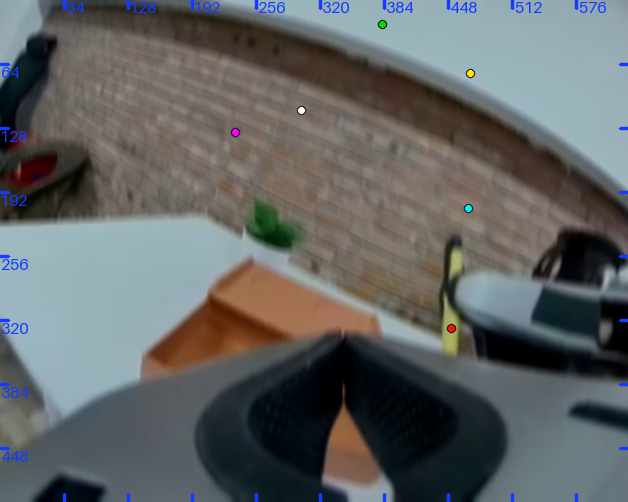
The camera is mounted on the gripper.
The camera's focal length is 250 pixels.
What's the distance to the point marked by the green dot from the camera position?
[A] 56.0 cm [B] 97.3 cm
A
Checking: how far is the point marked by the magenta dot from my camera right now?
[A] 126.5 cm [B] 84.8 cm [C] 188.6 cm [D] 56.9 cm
B
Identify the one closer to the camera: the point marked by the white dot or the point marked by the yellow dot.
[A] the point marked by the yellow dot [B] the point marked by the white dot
A
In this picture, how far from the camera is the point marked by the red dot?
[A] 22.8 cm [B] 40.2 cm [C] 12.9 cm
C
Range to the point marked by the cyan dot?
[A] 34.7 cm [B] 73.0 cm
B
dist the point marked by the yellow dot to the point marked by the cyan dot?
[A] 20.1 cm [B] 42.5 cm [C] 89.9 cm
B
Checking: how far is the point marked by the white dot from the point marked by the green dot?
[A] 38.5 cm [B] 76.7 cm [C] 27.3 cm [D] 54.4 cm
A
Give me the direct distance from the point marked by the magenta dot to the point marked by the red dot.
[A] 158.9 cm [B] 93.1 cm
B
